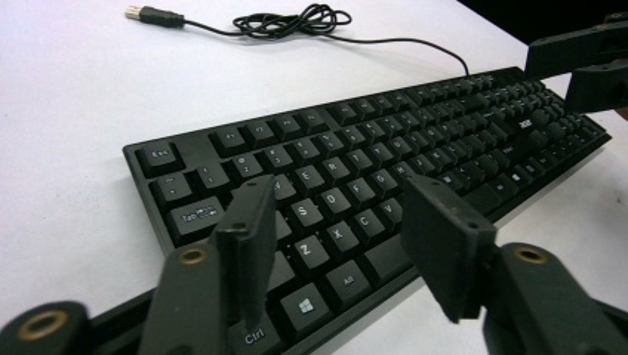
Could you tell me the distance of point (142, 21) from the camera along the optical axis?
0.267m

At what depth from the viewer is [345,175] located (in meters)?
0.181

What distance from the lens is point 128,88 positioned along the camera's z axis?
21.1cm

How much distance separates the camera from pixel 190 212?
0.465 ft

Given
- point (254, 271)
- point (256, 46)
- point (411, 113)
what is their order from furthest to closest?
1. point (256, 46)
2. point (411, 113)
3. point (254, 271)

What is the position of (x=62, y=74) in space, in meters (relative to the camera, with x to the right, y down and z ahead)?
(-0.160, -0.066, 0.203)

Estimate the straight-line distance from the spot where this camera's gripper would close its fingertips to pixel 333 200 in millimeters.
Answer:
55

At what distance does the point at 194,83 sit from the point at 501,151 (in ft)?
0.780

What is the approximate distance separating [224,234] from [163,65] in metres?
0.211

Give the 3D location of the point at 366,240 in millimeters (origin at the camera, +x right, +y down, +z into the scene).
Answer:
(27, 32, 161)

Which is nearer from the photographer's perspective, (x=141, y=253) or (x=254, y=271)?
(x=254, y=271)

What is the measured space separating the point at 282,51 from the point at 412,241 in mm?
251

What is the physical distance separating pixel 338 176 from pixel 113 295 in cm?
11.8

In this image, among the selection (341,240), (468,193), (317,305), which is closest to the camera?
(317,305)

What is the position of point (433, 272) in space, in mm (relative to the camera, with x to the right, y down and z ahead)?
(31, 25, 83)

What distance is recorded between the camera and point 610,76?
0.168m

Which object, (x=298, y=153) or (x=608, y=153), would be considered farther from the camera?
(x=608, y=153)

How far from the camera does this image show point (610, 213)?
27.1 cm

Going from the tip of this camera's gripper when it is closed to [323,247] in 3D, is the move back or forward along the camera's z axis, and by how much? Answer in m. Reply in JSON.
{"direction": "forward", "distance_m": 0.042}

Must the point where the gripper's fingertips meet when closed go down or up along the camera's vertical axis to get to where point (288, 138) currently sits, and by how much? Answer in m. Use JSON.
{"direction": "up", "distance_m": 0.030}

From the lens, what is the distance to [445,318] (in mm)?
163

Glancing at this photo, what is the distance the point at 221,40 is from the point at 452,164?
0.218 m

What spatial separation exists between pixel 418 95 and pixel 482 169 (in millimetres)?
79

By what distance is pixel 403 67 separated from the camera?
34.4 cm

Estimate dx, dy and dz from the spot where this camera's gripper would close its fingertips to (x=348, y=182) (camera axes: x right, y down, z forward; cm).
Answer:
(0.9, -0.4, 6.6)

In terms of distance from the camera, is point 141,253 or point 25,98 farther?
point 25,98

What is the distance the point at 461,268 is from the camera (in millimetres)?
71
